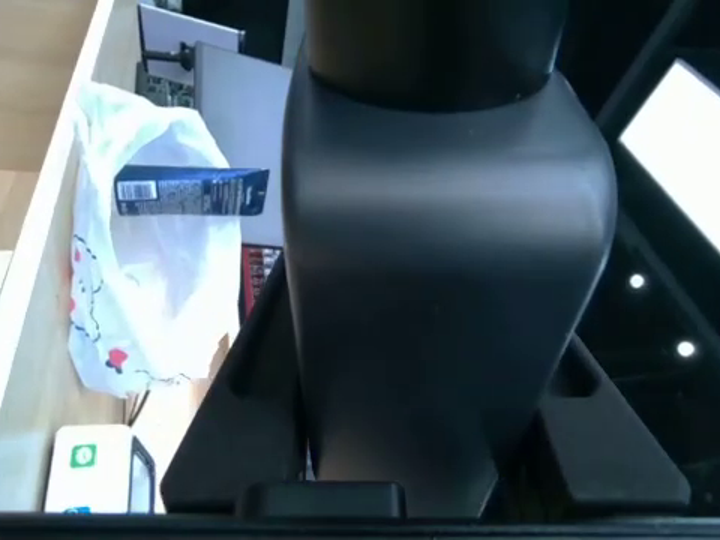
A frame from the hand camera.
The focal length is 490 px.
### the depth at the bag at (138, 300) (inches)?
17.9

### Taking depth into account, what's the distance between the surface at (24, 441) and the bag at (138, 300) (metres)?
0.146

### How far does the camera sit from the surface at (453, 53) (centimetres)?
5.3

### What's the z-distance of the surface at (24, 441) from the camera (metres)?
0.346

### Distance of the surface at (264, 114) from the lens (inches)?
45.1

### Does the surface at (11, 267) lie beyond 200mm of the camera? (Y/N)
Y

